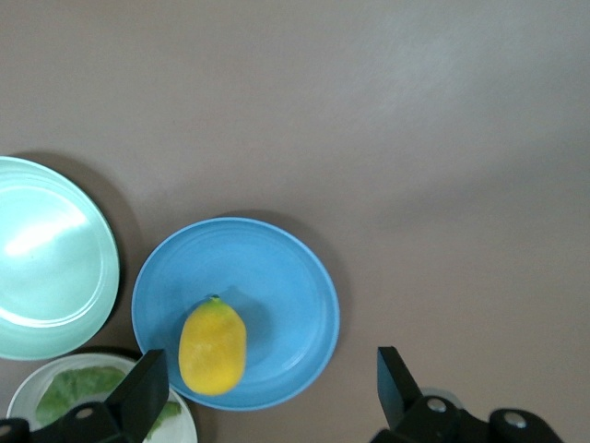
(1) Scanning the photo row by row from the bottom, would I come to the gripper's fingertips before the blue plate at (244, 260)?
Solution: yes
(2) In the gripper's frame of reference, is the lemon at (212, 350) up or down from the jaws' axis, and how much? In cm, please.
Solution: 6.1 centimetres down
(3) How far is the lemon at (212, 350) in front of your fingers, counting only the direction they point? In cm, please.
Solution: 12.6 centimetres
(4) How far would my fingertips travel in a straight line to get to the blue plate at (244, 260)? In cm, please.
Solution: 18.4 centimetres
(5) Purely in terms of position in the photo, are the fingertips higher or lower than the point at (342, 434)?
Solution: higher
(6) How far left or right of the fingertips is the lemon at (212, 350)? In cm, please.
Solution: 5.8 centimetres to the left
